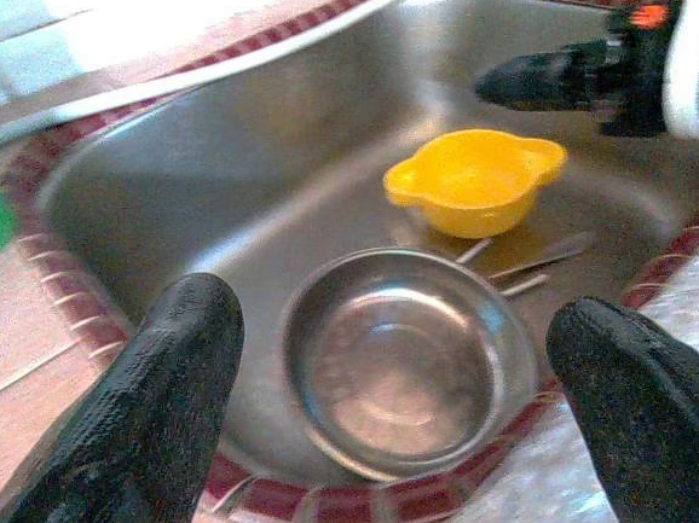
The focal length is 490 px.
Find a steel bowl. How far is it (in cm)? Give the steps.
Position in the image: (400, 359)
Opposite edges: (293, 399), (517, 319)
Apparent size = √((517 − 293)² + (399 − 319)²) = 238 px
Physical size ≈ 15.8 cm
Distance from the camera = focal length × physical size / apparent size = 490 × 15.8 / 238 = 32.5 cm
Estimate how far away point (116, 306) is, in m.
0.216
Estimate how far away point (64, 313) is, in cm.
19.7
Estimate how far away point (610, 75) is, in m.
0.239
